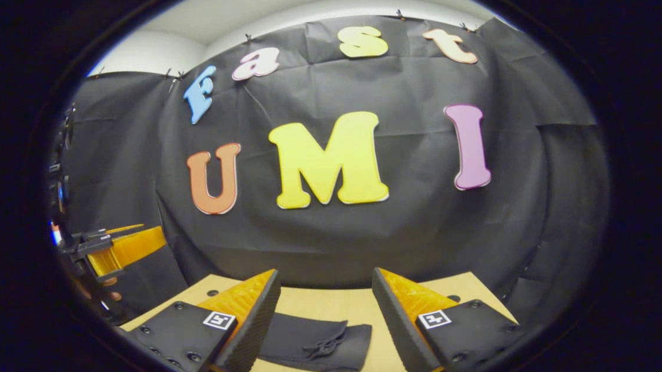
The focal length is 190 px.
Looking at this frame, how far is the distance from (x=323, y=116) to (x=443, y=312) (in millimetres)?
710

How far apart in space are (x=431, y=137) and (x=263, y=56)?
3.071ft

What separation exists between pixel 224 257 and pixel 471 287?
1.069 meters

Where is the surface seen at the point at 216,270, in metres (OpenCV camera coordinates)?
(-0.616, 0.507, 0.787)

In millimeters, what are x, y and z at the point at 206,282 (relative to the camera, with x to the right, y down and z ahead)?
(-665, 573, 725)

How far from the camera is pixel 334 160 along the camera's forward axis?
25.58 inches

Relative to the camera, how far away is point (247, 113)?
0.755m

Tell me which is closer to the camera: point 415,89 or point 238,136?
point 415,89

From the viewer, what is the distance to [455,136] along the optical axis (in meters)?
0.525

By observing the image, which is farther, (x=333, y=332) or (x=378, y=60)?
(x=378, y=60)

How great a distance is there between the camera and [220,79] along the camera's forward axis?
80.9cm

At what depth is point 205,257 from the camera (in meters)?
0.777

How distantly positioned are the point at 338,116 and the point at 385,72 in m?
0.294

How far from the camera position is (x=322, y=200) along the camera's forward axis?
663 mm

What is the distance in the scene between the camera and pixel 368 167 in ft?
2.037

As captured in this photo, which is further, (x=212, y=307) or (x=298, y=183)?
(x=298, y=183)

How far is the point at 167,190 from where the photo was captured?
0.770 metres
